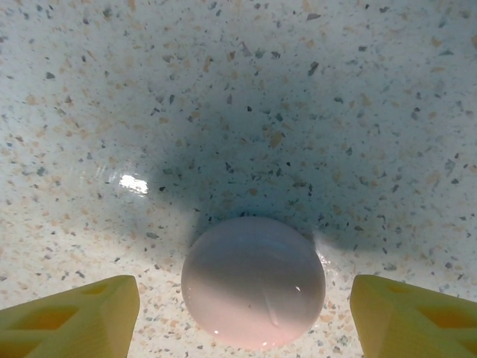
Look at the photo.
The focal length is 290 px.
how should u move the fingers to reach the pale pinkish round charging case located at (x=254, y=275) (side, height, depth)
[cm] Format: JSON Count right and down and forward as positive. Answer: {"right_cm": 0.3, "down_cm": -0.4, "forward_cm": 0.2}
